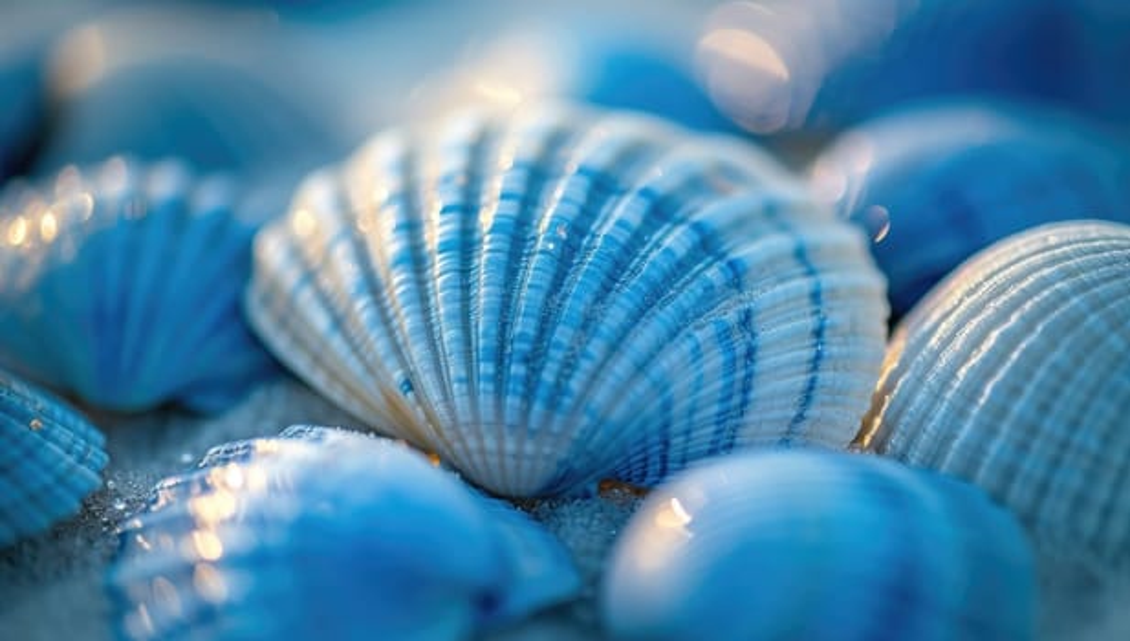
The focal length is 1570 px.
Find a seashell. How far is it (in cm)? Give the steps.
Location: (570, 301)
Endpoints: (257, 273), (878, 323)
Span in pixels = √((878 − 257)² + (323 − 273)²) = 623 px
True span ≈ 3.8 cm
Distance = focal length × true span / span in pixels = 1570 × 3.8 / 623 = 9.6 cm
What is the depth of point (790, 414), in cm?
9.4
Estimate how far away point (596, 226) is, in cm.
9.7
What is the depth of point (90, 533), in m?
0.091
